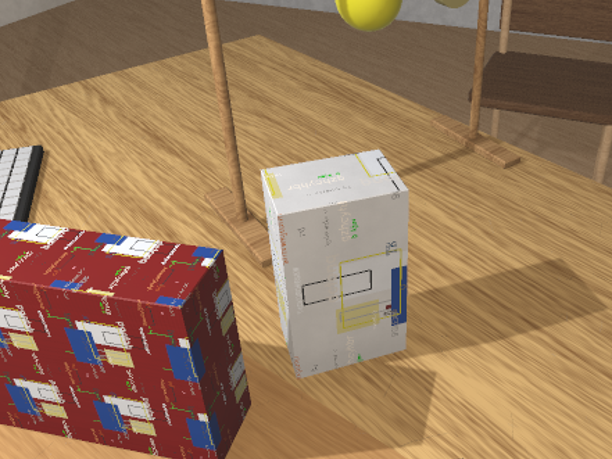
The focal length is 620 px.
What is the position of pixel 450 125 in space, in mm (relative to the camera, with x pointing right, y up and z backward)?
(213, 154, -892)

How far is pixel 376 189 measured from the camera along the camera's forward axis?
0.468 meters

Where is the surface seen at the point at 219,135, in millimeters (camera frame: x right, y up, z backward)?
(-123, 141, -938)

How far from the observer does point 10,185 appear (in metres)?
0.826

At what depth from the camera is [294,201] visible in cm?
46.3

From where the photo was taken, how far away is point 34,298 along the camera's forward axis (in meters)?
0.435

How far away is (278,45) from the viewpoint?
4.082 ft

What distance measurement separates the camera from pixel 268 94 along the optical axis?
1.047 m

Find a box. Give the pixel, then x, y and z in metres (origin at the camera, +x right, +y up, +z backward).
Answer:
[339,258], at (0.027, -0.022, -0.487)

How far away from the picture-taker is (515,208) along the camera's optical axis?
730 mm

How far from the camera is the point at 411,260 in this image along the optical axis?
66.8 centimetres
